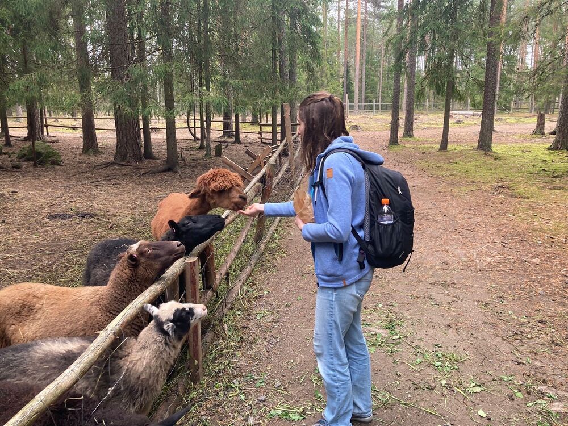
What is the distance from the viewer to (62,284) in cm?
542

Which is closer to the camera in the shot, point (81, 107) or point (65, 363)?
point (65, 363)

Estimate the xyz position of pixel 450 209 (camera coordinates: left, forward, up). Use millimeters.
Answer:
(-3843, 9078, 85)

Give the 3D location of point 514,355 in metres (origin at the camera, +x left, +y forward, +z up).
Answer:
(-2.22, 3.78, -1.37)

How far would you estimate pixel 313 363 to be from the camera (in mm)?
3836

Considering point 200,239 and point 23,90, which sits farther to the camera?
point 23,90

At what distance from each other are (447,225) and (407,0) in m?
15.0

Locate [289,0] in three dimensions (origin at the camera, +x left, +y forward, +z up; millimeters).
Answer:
(-223, 14742, 7941)

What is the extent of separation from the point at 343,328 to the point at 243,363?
174 cm

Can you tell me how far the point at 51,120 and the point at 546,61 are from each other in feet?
128

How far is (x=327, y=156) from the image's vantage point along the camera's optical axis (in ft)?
7.53

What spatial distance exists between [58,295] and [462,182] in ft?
36.6

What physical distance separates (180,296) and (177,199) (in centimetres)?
251

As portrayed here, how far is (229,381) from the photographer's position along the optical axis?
3.58 meters

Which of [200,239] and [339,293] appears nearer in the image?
[339,293]

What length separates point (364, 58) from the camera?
161ft

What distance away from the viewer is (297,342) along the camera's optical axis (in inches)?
165

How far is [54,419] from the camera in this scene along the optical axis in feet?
6.99

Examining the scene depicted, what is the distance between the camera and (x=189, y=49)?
11891mm

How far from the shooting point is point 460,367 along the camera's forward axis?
364 cm

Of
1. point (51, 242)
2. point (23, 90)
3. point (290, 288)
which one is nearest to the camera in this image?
point (290, 288)

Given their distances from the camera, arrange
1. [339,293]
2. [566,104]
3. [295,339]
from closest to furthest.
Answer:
[339,293]
[295,339]
[566,104]

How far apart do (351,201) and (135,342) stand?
6.10 ft
